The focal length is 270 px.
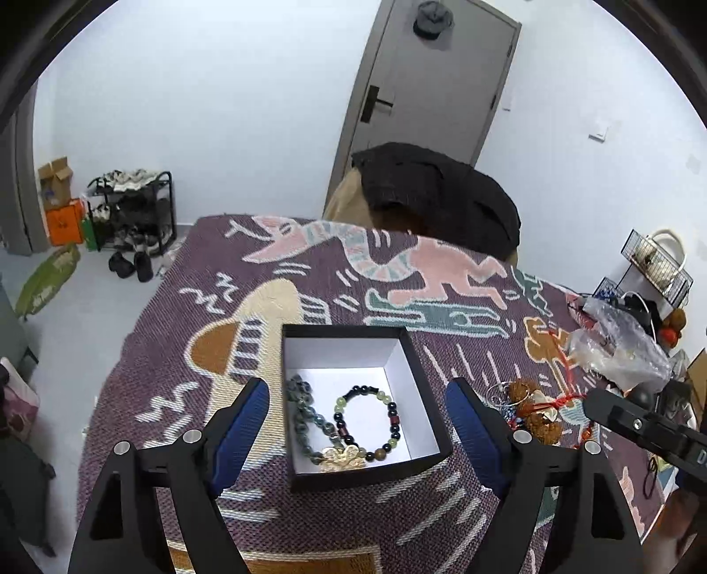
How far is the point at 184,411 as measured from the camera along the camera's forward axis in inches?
6.94

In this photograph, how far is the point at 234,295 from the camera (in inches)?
11.34

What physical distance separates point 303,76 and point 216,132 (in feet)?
1.888

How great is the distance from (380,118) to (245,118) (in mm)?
754

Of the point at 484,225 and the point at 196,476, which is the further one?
the point at 484,225

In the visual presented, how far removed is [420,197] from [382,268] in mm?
276

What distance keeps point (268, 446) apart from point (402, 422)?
11.2 cm

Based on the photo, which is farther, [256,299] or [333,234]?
[333,234]

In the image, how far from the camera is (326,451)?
179 millimetres

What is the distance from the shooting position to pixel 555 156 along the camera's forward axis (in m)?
0.862

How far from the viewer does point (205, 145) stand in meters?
1.191

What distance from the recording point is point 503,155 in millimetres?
1223

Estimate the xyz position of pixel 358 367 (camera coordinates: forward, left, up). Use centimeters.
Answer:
(25.3, -0.3, -5.7)

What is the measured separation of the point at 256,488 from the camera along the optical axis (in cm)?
15.2

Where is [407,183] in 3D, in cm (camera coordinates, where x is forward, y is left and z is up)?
(56.2, -11.6, 27.8)

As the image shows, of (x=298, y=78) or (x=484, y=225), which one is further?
(x=298, y=78)

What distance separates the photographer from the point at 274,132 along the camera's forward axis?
1.243 metres

